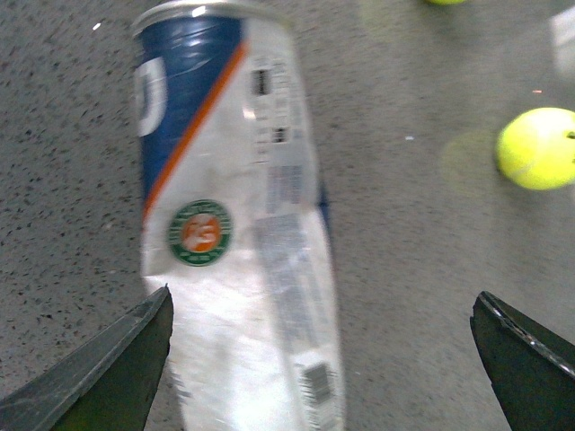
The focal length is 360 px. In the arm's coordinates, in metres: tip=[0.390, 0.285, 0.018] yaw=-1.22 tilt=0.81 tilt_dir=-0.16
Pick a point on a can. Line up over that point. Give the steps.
Can: pixel (234, 225)
Going straight down, the gripper lands at: (243, 291)
Error right in the picture ≈ -0.006 m
Error up in the picture ≈ 0.027 m
Picture right, in the arm's axes = (cos(yaw), sin(yaw)) = (cos(-1.22), sin(-1.22)) = (0.344, -0.939)
Picture up, in the arm's axes = (-sin(yaw), cos(yaw)) = (0.939, 0.344)
Move = error right × picture right + error up × picture up = -0.006 × (0.344, -0.939) + 0.027 × (0.939, 0.344) = (0.023, 0.015) m
Target = tip + move = (0.390, 0.285) + (0.023, 0.015) = (0.413, 0.300) m
Length of the move = √(0.023² + 0.015²) = 0.027 m
Already lined up (within 0.02 m)? 0.027 ≥ 0.02, so no
